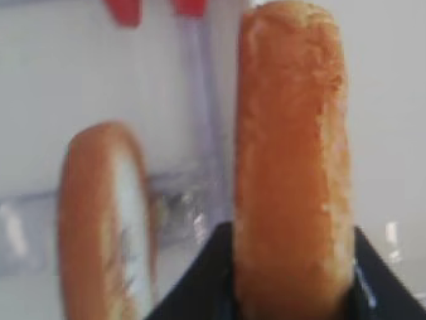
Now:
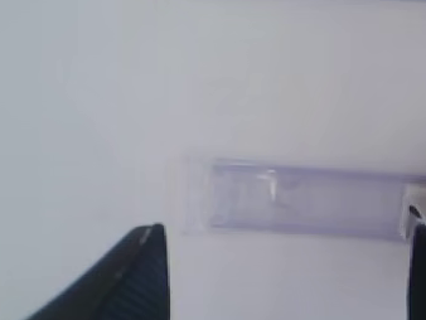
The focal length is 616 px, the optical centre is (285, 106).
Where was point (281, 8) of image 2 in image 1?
out of view
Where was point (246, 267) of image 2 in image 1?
out of view
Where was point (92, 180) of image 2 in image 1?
out of view
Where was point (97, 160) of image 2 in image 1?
out of view
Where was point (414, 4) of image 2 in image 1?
[28, 12]
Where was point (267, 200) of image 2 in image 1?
out of view
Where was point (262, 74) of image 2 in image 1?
out of view
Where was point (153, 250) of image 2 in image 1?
on the gripper
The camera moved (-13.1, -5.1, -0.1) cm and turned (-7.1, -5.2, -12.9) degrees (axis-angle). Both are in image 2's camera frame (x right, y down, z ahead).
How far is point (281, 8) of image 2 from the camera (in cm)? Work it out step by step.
In image 1: out of view, so can't triangulate
Depth ≈ 27.9 cm
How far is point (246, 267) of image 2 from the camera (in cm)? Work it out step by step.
In image 1: out of view, so can't triangulate
Depth ≈ 30.6 cm
